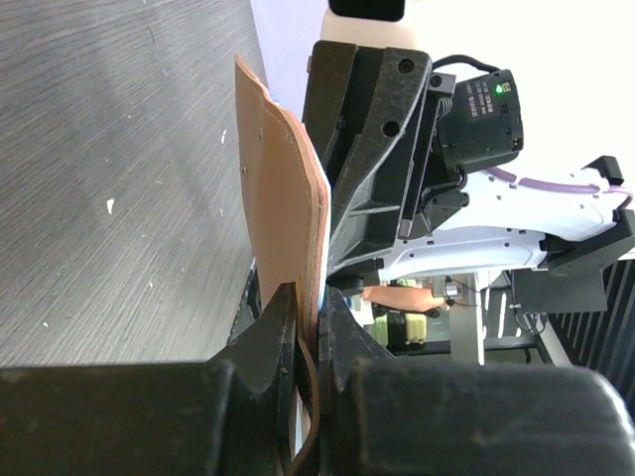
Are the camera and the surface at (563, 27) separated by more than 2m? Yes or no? No.
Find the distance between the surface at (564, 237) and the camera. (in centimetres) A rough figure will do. Around 45cm.
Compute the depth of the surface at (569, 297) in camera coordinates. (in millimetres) Around 1048mm.
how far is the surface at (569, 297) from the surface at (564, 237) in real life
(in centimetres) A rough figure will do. Around 71cm.
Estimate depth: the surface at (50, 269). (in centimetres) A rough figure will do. Around 20cm.
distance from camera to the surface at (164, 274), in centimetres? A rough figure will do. Around 31cm.
